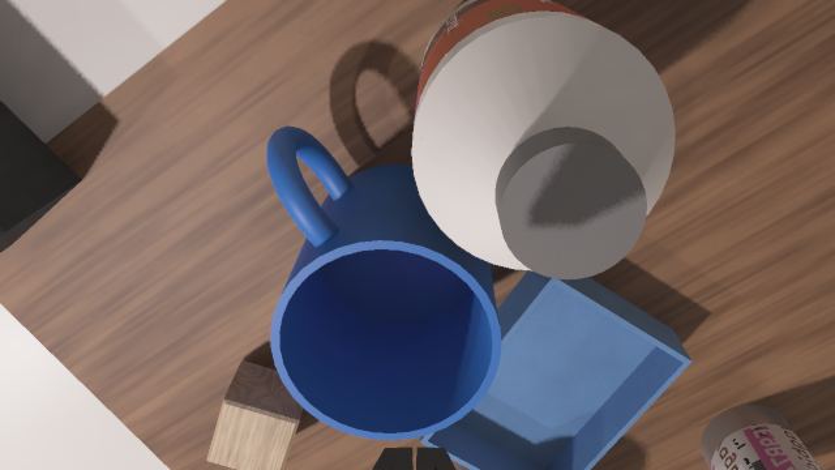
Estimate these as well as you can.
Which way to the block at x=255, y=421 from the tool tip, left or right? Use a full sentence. With respect to the fingers, the block at x=255, y=421 is located on the left.
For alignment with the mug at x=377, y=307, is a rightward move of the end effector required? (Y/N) N
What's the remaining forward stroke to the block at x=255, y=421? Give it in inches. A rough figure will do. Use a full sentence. The approach depth from the fingertips to the block at x=255, y=421 is about 6 in.
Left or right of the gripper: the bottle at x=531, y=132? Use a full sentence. Aligning the TCP with the bottle at x=531, y=132 requires a shift to the right.
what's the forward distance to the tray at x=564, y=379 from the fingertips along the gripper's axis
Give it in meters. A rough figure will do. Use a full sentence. In the gripper's forward direction, the gap from the tips to the tray at x=564, y=379 measures 0.19 m.
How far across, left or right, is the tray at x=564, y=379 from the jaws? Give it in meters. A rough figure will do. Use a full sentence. Lining my fingers up with the tray at x=564, y=379 takes a sideways move of 0.07 m to the right.
